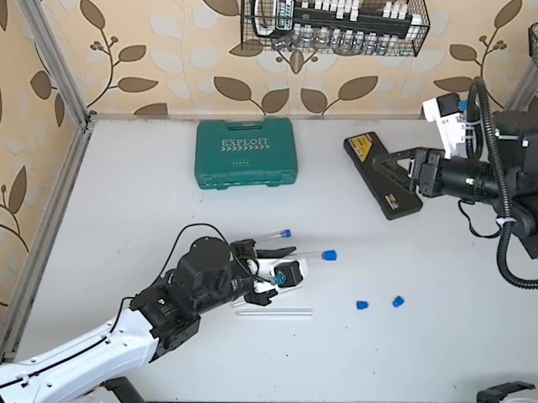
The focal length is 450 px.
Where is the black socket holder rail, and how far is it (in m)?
(275, 13), 0.863 m
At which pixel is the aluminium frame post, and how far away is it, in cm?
(42, 15), 102.0 cm
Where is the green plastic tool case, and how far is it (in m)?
(231, 152), 1.089 m
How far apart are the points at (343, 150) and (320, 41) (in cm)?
34.3
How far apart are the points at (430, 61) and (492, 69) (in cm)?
16.3
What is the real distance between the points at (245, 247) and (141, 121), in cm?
66.0
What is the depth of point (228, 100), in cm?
122.7
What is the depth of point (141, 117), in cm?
124.4
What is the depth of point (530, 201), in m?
0.517
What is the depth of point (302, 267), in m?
0.646
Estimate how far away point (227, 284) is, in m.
0.668
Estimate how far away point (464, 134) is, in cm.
62.0
